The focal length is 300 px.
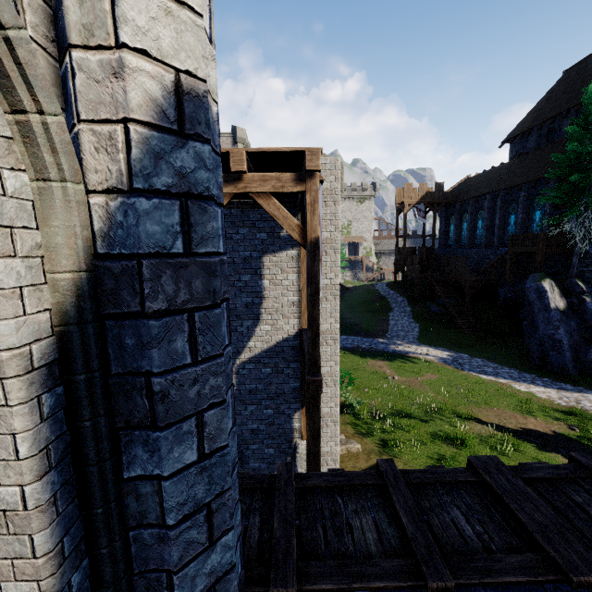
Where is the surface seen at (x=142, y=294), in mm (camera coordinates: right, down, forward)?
(-614, -6, 1187)

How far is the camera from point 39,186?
40.3 inches

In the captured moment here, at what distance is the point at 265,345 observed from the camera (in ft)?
32.6

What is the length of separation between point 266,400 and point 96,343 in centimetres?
969

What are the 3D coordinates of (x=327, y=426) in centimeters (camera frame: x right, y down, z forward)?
(112, 461, 1043)

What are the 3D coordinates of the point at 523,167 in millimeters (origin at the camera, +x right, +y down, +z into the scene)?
(21781, -12288, 28391)

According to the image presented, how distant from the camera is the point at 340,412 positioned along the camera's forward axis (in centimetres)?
1499

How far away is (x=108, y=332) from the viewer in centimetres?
121

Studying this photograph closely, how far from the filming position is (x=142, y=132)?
1.11m

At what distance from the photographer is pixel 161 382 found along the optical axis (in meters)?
1.25

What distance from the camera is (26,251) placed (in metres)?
0.99

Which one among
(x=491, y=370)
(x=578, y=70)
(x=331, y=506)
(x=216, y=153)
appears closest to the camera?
(x=216, y=153)

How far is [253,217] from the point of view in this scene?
30.5 ft

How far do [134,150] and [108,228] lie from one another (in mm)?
313

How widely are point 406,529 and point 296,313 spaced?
7.68m

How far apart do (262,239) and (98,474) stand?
8576 mm

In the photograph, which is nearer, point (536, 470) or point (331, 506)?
point (331, 506)

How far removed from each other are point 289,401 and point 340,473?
7.65 metres

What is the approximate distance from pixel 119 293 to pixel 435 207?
42.9 m

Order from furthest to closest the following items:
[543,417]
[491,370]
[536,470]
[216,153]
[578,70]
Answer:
[578,70], [491,370], [543,417], [536,470], [216,153]

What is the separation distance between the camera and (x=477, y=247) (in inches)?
1362

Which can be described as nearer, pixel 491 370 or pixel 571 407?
pixel 571 407

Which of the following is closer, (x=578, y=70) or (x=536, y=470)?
(x=536, y=470)
